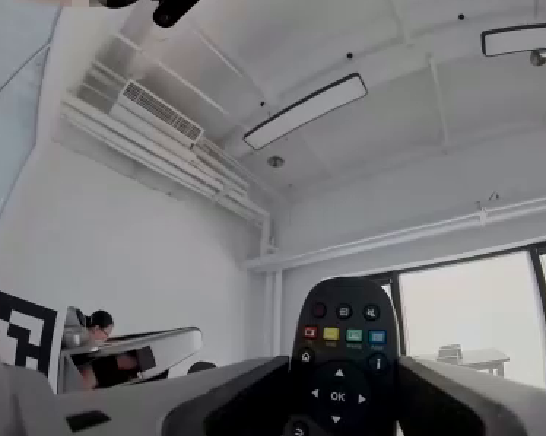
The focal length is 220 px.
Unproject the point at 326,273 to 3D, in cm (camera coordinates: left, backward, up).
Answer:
(-67.5, -275.3, -72.2)

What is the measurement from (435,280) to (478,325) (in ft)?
2.382

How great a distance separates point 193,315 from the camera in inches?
101.44

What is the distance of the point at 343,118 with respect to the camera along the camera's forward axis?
237.6cm

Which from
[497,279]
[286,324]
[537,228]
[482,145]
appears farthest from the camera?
[286,324]

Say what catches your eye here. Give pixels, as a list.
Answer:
- slim black plastic remote control [337,413]

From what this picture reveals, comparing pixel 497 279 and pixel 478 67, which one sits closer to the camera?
pixel 478 67

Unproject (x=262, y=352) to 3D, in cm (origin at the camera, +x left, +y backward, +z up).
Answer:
(23.5, -272.3, -179.0)

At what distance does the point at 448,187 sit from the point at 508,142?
0.970 m

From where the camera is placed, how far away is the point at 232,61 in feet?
6.789

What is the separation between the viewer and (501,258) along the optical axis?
5.059ft

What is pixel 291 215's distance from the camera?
3.456m

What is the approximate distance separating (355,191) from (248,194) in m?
1.622

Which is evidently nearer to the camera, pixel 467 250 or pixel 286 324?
pixel 467 250

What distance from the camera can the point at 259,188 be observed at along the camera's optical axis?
3669 mm

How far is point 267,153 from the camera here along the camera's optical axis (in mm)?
3062

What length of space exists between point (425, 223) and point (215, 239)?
2.593m

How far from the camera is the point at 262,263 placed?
9.606 ft
